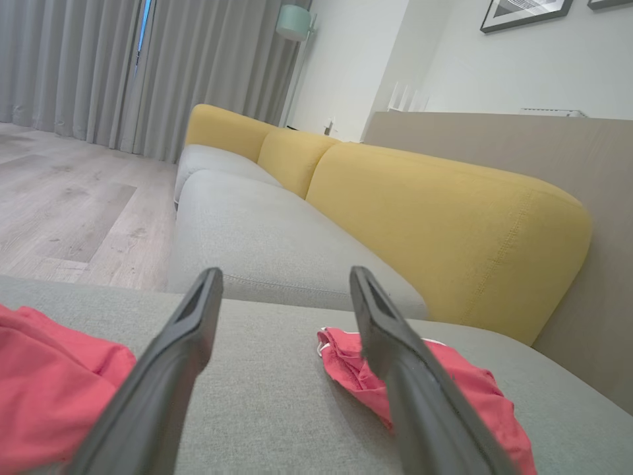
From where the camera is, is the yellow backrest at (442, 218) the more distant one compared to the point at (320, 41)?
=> No
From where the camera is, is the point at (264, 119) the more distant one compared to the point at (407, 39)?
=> Yes
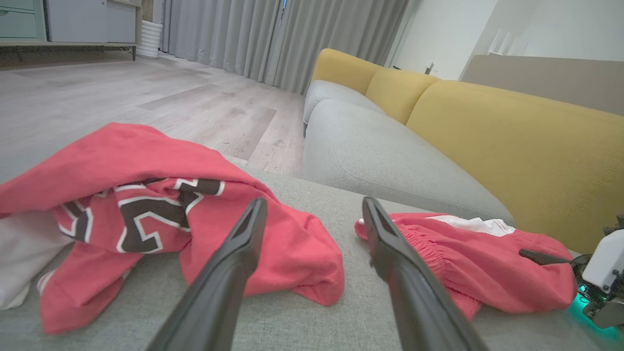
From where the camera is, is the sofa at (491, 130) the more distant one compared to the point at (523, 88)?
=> No
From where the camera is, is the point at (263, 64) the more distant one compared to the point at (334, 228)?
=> Yes
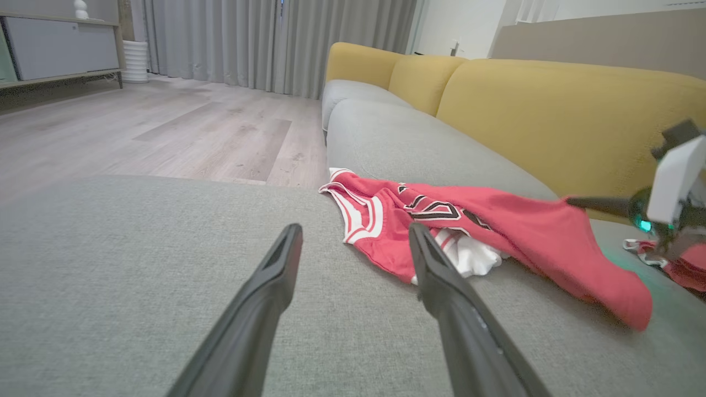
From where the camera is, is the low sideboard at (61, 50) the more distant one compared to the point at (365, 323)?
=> Yes
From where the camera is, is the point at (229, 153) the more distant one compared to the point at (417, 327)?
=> Yes
